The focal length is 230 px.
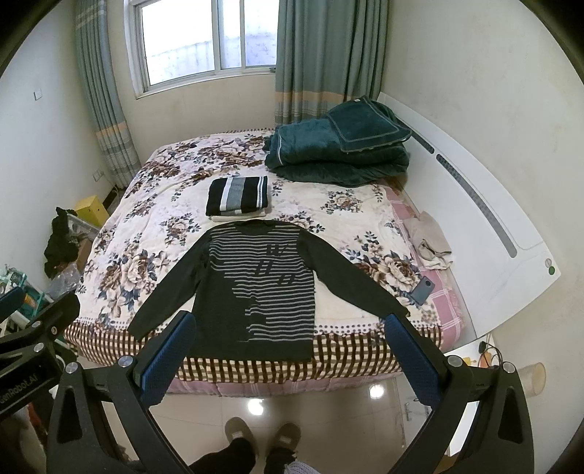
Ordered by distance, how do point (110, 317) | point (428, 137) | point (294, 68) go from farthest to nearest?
1. point (294, 68)
2. point (428, 137)
3. point (110, 317)

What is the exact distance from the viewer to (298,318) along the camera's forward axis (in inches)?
27.27

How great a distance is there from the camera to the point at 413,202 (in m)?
1.115

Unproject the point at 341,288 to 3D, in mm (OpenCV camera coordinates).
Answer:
(189, 141, 759)

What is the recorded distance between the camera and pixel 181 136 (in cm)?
173.0

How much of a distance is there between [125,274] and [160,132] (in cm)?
157.1

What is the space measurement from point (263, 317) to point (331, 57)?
1.809 meters

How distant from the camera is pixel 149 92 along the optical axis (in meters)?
1.374

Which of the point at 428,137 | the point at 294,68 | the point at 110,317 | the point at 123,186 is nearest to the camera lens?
the point at 110,317

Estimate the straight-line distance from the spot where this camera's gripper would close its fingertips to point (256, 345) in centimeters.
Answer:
57.7

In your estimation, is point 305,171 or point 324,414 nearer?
point 324,414

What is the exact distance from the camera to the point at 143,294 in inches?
29.09

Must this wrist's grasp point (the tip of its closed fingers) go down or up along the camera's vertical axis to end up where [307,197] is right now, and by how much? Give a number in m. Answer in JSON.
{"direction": "up", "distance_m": 0.291}

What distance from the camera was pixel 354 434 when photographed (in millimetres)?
741

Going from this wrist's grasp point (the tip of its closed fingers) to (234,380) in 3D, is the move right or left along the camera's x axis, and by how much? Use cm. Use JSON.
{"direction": "left", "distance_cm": 16.8}

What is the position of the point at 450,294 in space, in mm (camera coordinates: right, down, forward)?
(678, 193, 735)

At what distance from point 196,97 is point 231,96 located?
1.023 ft

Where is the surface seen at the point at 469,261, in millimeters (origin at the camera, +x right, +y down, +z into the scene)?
(759, 59, 706)

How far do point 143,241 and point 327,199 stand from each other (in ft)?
3.044

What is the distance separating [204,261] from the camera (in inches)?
32.87

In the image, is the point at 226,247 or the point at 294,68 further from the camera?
the point at 294,68

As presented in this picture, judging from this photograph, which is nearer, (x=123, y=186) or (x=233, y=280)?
(x=233, y=280)

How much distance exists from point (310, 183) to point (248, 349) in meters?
0.881

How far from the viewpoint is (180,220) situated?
0.999m

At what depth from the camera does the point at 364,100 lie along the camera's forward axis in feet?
3.869

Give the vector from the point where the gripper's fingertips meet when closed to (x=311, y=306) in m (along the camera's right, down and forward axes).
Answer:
(0.077, 0.157, 0.590)

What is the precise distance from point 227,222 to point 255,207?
157 millimetres
